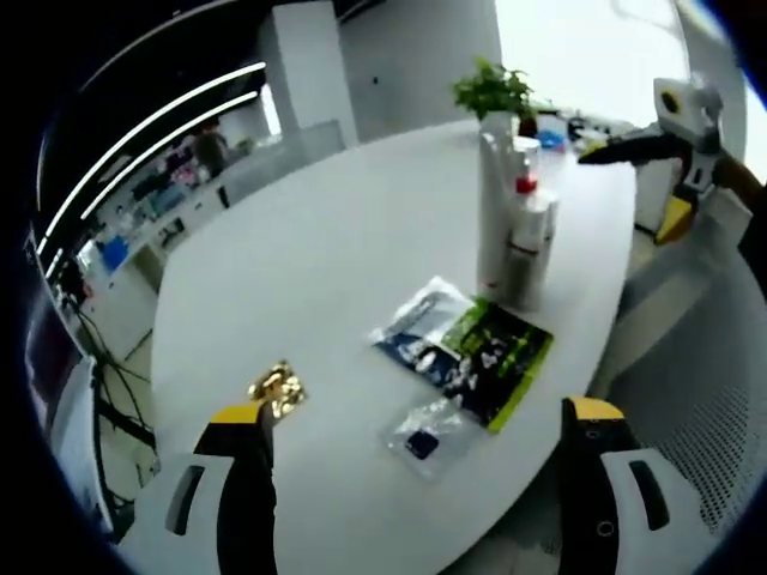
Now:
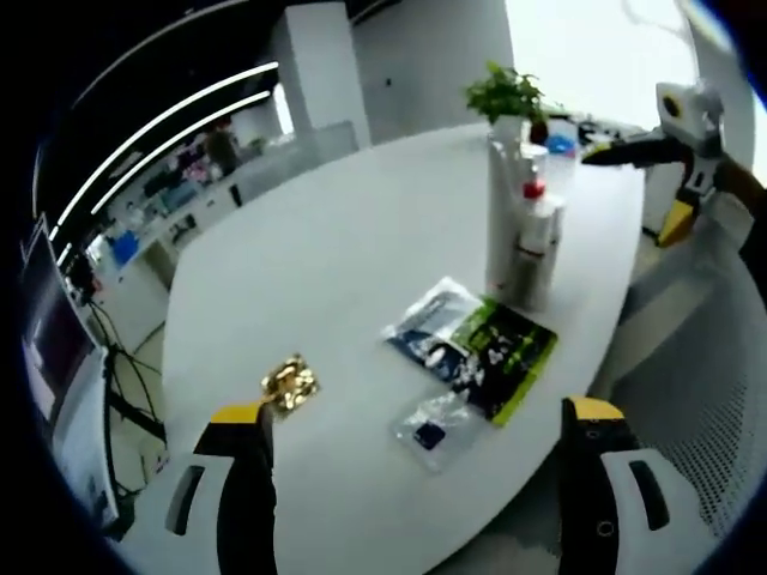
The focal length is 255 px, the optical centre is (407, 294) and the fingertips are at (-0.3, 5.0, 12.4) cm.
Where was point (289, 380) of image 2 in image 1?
[276, 388]
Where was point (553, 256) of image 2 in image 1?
[546, 253]
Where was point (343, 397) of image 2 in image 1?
[332, 403]
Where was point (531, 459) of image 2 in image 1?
[530, 464]
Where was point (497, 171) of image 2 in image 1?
[489, 166]
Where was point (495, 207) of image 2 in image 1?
[486, 203]
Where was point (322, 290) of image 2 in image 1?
[309, 292]
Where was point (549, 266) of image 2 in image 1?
[543, 263]
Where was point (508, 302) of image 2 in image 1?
[501, 301]
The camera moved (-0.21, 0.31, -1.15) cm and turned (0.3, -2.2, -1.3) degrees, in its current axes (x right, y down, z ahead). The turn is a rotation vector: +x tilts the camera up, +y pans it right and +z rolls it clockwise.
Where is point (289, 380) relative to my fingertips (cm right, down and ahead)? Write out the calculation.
Match in image 1: (276, 388)
Lens distortion: too large to triangulate
Estimated depth ~ 25.2 cm
Right of the camera ~ -13.1 cm
Down from the camera ~ 9.6 cm
From the fingertips = (right, down, depth) - fingertips = (-13.1, 9.6, 25.2) - (-0.3, 5.0, 12.4) = (-12.8, 4.6, 12.8) cm
Is that point where the fingertips would close? no
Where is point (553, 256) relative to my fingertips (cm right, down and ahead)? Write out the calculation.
Match in image 1: (546, 253)
Lens distortion: too large to triangulate
Estimated depth ~ 23.5 cm
Right of the camera ~ 15.3 cm
Down from the camera ~ -4.0 cm
From the fingertips = (right, down, depth) - fingertips = (15.3, -4.0, 23.5) - (-0.3, 5.0, 12.4) = (15.6, -9.0, 11.1) cm
Is that point where the fingertips would close? no
